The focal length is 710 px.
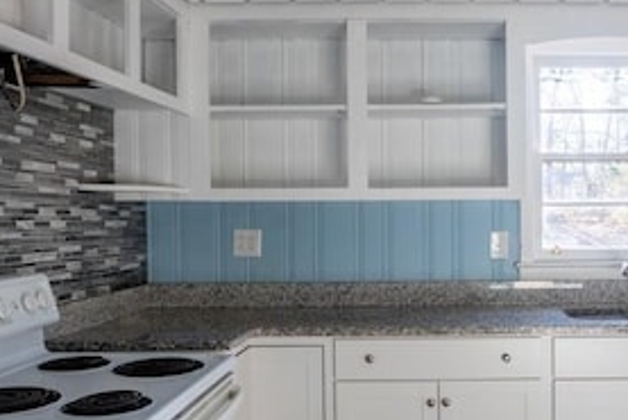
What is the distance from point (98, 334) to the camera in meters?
2.65

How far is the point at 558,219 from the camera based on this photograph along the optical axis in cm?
306

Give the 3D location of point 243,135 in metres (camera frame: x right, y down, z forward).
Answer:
(-0.29, -0.33, 3.31)

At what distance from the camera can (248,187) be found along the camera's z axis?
3.23 metres

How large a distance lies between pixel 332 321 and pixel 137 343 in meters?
0.70

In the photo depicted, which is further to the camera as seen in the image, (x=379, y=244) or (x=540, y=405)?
(x=379, y=244)

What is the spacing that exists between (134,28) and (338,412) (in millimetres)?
1501

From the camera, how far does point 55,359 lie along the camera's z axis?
89.8 inches

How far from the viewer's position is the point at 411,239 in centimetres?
309

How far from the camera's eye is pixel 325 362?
2.63 m

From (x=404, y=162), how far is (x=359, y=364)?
0.99m

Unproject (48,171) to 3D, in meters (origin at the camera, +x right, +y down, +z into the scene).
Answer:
(-0.87, -0.12, 2.65)

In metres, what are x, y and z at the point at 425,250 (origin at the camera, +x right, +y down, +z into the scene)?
(0.50, 0.18, 3.08)

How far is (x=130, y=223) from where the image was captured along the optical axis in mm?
3199

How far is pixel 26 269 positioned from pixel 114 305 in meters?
0.55

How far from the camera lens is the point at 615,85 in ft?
9.94

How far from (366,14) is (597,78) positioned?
1.08 meters

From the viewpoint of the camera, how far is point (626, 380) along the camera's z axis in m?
2.40

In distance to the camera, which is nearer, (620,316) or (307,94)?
(620,316)

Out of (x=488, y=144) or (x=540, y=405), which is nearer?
(x=540, y=405)

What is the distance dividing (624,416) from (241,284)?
1.70 meters
